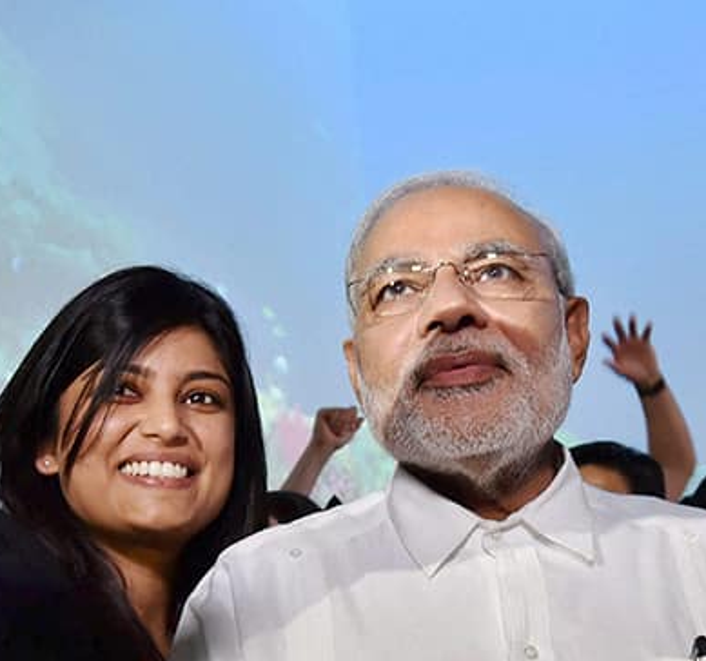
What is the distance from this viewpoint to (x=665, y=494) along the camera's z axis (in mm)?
3193

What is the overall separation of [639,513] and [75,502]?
57cm

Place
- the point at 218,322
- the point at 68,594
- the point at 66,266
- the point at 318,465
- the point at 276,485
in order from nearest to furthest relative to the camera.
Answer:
the point at 68,594
the point at 218,322
the point at 318,465
the point at 66,266
the point at 276,485

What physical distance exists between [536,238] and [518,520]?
0.99 feet

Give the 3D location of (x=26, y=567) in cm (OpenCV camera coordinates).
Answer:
(-28, 21, 136)

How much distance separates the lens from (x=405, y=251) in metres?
1.59

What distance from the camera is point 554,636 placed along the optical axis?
1.41 metres

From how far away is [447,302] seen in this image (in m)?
1.53

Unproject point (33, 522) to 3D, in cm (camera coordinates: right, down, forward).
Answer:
(-33, 20, 162)

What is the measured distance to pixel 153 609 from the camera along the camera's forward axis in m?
1.62

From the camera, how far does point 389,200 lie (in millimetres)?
1669

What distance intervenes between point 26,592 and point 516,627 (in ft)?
1.42

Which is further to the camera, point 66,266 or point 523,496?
point 66,266

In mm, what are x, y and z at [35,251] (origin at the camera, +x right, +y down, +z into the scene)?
(-936, -233, 4623)

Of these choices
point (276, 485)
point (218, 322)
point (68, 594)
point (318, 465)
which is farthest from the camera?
point (276, 485)

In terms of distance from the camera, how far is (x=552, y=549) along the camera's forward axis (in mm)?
1492

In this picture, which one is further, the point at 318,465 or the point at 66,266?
the point at 66,266

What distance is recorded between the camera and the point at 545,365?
157 cm

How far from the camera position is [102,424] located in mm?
1632

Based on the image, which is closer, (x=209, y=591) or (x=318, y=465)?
(x=209, y=591)

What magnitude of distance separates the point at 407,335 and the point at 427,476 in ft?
0.46

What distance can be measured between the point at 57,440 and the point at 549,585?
21.6 inches

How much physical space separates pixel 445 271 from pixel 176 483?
13.9 inches
